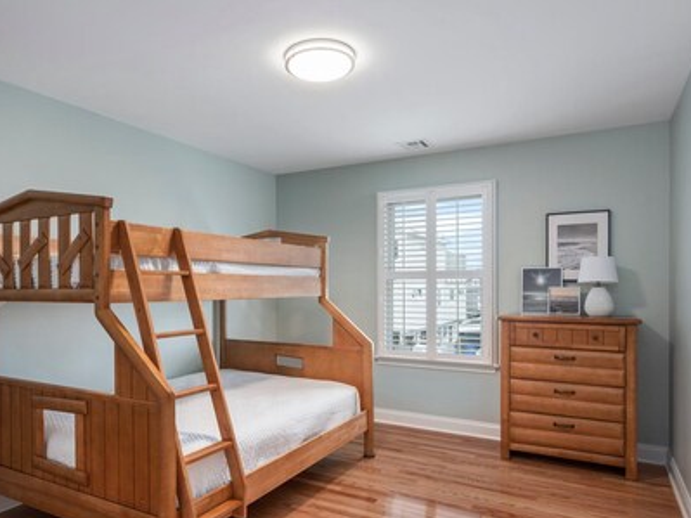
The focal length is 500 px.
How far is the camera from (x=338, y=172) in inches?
188

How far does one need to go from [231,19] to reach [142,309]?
1.28 metres

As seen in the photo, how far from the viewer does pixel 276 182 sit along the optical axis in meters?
5.10

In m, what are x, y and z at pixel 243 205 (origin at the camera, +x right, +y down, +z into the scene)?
(-0.95, -0.49, 4.60)

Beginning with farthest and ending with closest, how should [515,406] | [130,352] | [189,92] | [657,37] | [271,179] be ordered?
[271,179] > [515,406] > [189,92] > [657,37] > [130,352]

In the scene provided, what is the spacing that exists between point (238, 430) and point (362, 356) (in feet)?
4.43

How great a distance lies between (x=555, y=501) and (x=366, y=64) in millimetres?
2619

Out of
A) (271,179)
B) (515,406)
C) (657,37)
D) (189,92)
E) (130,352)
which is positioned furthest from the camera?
(271,179)

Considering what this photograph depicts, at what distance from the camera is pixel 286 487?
3010 millimetres

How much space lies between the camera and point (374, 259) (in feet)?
14.9

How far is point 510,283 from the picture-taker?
4.03m

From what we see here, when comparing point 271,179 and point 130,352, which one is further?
point 271,179

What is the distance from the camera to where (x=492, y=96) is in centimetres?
311

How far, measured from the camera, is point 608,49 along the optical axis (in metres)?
2.56

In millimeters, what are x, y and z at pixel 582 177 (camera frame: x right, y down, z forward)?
(1734, -589, 3868)

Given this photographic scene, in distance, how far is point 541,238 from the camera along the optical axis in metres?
3.96

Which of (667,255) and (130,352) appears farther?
(667,255)

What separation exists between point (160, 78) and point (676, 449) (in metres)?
3.79

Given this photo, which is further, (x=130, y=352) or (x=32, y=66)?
(x=32, y=66)

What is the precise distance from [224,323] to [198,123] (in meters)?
1.62

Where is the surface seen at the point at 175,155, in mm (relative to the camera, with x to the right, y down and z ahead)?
(-1321, -796, 3849)

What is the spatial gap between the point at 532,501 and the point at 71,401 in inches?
98.4

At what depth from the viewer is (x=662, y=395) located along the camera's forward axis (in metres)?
3.53
